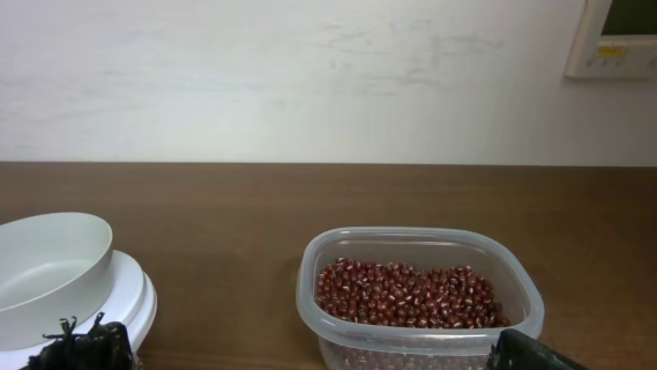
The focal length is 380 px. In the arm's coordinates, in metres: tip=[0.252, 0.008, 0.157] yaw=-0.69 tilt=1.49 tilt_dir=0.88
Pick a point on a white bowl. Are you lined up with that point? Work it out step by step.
White bowl: at (30, 273)
Going straight down, the gripper lands: below the picture
Gap right in the picture ≈ -0.246 m
Gap up in the picture ≈ 0.180 m
Picture right, in the arm's axes = (cos(yaw), sin(yaw)) = (cos(-0.69), sin(-0.69)) = (0.771, -0.637)
Picture up, in the arm's axes = (-sin(yaw), cos(yaw)) = (0.637, 0.771)
Move = gap right * picture right + gap up * picture up = -0.246 * (0.771, -0.637) + 0.180 * (0.637, 0.771) = (-0.075, 0.295) m
Goal = tip + move = (0.252, 0.008) + (-0.075, 0.295) = (0.177, 0.303) m
Length of the move = sqrt((-0.075)^2 + 0.295^2) = 0.304 m
Lined up (within 0.02 m)? 0.304 >= 0.02, so no
